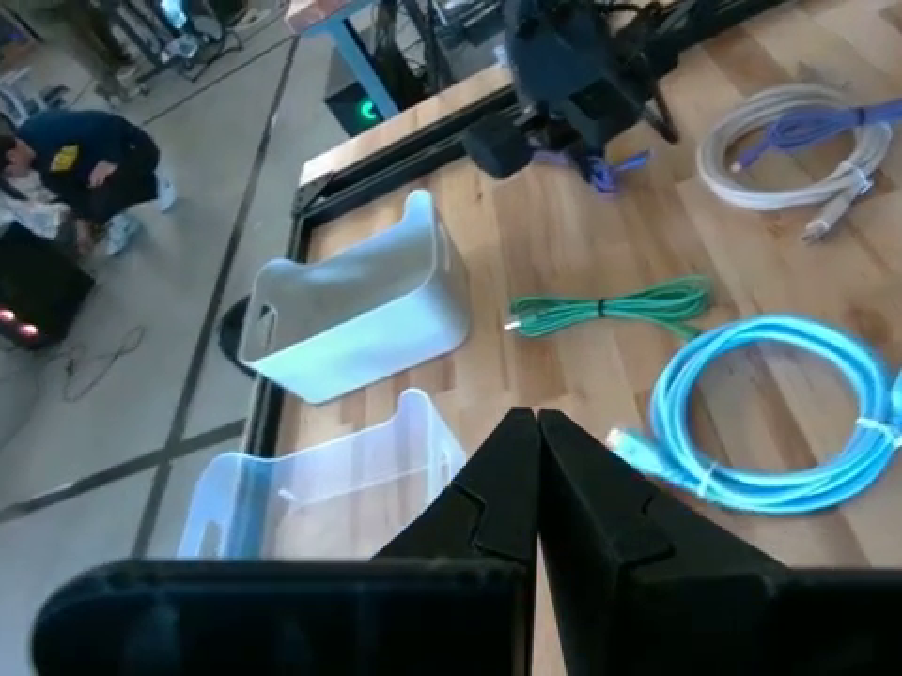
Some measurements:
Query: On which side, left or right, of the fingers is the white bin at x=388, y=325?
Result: Left.
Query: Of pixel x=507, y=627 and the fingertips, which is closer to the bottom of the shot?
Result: Pixel x=507, y=627.
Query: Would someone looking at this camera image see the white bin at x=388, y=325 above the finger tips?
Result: Yes.
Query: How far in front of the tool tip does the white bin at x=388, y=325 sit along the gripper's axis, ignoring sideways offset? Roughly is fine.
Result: 37 cm.
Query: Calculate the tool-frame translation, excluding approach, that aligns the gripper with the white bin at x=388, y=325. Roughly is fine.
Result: Left by 9 cm, then down by 10 cm.
